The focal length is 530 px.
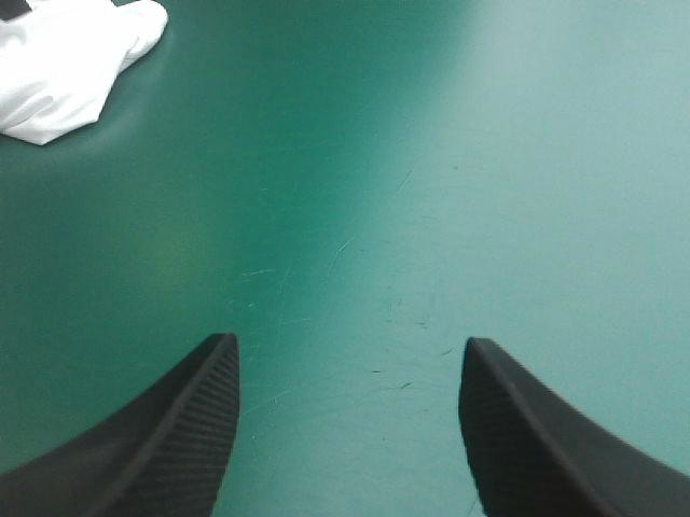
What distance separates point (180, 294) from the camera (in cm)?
35.2

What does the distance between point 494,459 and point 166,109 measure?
44.8cm

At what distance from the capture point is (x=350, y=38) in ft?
1.760

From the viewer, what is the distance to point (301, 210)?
394mm

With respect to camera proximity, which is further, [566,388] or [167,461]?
[566,388]

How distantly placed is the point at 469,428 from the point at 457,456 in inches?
7.37

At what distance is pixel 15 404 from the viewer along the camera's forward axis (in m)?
0.310

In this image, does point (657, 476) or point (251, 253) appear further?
point (251, 253)

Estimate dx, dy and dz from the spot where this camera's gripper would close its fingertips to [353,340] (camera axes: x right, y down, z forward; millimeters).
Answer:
(4, 33, 203)

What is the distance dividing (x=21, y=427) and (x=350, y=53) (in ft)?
1.329

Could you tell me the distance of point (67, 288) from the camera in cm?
35.9

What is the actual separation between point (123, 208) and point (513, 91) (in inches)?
13.34

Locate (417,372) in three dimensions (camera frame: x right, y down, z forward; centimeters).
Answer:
(4.3, 8.1, 31.1)

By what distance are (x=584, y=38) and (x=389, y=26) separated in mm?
188

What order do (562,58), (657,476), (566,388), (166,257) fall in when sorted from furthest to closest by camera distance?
1. (562,58)
2. (166,257)
3. (566,388)
4. (657,476)

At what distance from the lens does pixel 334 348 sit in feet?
1.058

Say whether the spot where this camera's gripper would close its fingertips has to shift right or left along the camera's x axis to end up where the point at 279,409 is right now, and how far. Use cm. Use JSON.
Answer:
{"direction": "left", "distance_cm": 3.7}

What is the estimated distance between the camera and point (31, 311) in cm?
34.9

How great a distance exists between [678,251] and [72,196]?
0.434 metres

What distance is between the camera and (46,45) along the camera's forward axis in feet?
1.497

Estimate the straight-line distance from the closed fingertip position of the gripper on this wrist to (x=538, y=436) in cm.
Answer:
5.1

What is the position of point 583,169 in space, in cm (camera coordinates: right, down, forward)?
(18.1, -4.9, 40.5)

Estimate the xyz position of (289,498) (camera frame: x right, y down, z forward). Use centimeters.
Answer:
(-2.8, 13.4, 27.3)

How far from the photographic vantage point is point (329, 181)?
1.347ft

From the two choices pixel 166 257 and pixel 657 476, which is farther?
pixel 166 257

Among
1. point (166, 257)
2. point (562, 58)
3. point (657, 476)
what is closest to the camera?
point (657, 476)

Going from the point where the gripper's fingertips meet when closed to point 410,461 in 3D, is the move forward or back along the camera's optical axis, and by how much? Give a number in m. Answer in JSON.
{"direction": "forward", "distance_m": 0.158}
